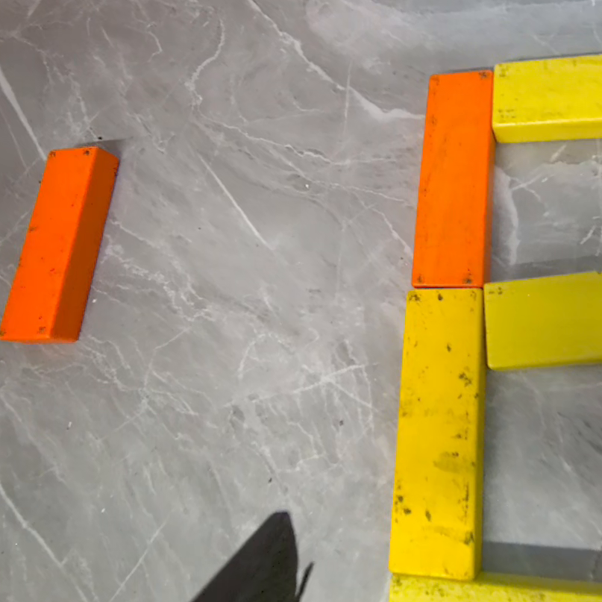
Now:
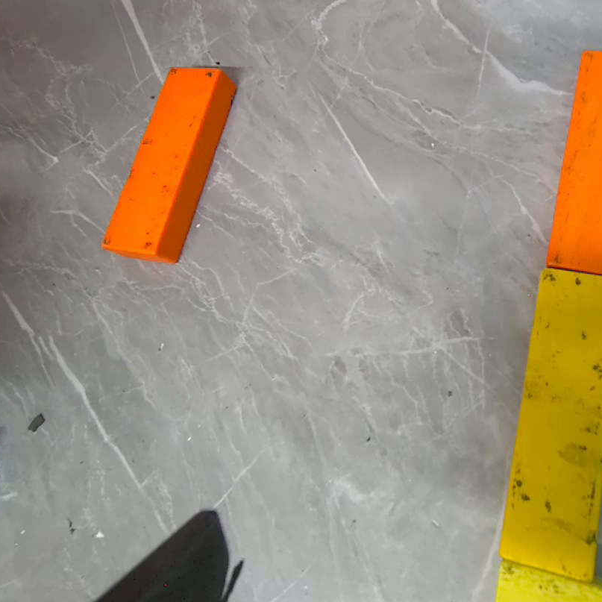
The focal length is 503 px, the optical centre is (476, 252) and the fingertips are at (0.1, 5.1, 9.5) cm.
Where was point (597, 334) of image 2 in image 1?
[461, 344]
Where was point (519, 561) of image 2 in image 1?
[406, 572]
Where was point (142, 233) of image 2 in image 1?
[36, 319]
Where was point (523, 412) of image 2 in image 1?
[400, 431]
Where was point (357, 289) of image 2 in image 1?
[248, 337]
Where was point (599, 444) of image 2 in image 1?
[469, 448]
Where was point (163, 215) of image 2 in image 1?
[54, 298]
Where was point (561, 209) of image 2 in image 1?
[420, 231]
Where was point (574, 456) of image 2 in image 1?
[447, 464]
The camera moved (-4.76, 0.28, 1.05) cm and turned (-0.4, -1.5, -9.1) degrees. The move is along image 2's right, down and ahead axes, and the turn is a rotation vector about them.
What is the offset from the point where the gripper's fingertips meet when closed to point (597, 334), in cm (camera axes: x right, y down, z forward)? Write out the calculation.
In image 1: (461, 344)
Lens distortion: small
Without the rotation = (461, 344) rotated by (0.4, 1.5, 9.1) degrees = (460, 338)
Parallax in x = 460 − 597 = -137 px
Pixels from centre = 460 − 476 = -16 px
Depth = (focal length × move right − pixels from centre × move ahead) ÷ parallax = (503 × (-4.76) − (-16) × 1.05) ÷ (-137) = (-2394.28 − (-16.8)) ÷ (-137) = -2377.48 ÷ (-137) = 17.4 cm
Right of the camera ≈ 4.2 cm
Down from the camera ≈ 2.6 cm
Offset = (right, down, depth) − fingertips = (4.2, 2.6, 17.4) − (0.1, 5.1, 9.5) = (4.1, -2.5, 7.9) cm
Between the fingers? no
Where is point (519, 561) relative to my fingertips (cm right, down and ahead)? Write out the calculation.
In image 1: (406, 572)
Lens distortion: small
Without the rotation = (406, 572) rotated by (0.4, 1.5, 9.1) degrees = (371, 552)
Parallax in x = 371 − 519 = -148 px
Pixels from centre = 371 − 476 = -105 px
Depth = (focal length × move right − pixels from centre × move ahead) ÷ parallax = (503 × (-4.76) − (-105) × 1.05) ÷ (-148) = (-2394.28 − (-110.25)) ÷ (-148) = -2284.03 ÷ (-148) = 15.4 cm
Right of the camera ≈ 1.3 cm
Down from the camera ≈ 8.8 cm
Offset = (right, down, depth) − fingertips = (1.3, 8.8, 15.4) − (0.1, 5.1, 9.5) = (1.2, 3.7, 5.9) cm
Between the fingers? no
